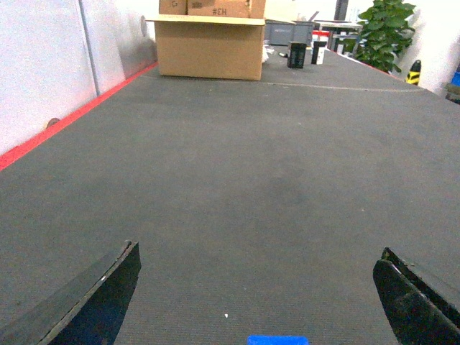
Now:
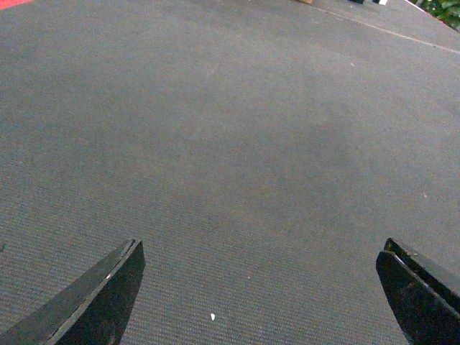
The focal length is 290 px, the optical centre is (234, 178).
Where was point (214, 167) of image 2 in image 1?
[209, 225]
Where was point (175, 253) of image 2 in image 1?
[195, 282]
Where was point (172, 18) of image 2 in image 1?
[154, 121]
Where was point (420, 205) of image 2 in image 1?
[359, 217]
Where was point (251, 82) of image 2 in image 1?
[223, 157]
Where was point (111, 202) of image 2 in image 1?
[147, 261]
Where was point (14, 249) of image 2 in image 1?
hidden
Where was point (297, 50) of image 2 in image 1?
[254, 123]
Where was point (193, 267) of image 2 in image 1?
[209, 288]
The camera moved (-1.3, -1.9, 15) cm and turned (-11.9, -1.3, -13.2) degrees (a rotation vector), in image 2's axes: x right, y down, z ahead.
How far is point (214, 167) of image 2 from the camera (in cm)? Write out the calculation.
Same point in image 1: (209, 225)
Lens distortion: small
Corrected for the turn = (209, 225) rotated by (11.9, 1.3, 13.2) degrees = (213, 159)
Shift in y = 159 − 167 = -8 px, too small to triangulate
Depth ≈ 32.2 cm
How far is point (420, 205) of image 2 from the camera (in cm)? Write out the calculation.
Same point in image 1: (359, 217)
Lens distortion: small
Corrected for the turn = (359, 217) rotated by (11.9, 1.3, 13.2) degrees = (359, 185)
Shift in x = 359 − 420 = -61 px
Pixels from centre = 359 − 234 = 125 px
Depth = (focal length × move right − pixels from centre × move ahead) ÷ shift = (290 × (-1.3) − 125 × 15) ÷ (-61) = (-377 − 1875) ÷ (-61) = -2252 ÷ (-61) = 36.9 cm
